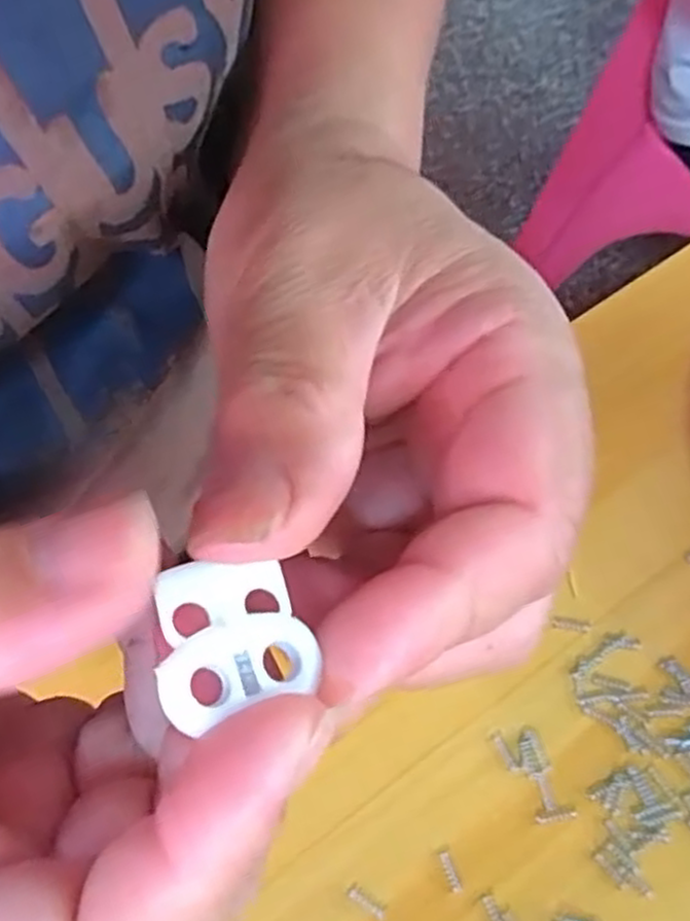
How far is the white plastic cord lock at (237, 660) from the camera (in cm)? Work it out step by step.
Endpoints: (199, 561), (199, 738)
Physical span: about 2.3 cm
Apparent span = 738 - 561 = 177 px
Focal length: about 760 px
Distance = focal length * physical span / apparent span = 760 * 2.3 / 177 = 9.9 cm
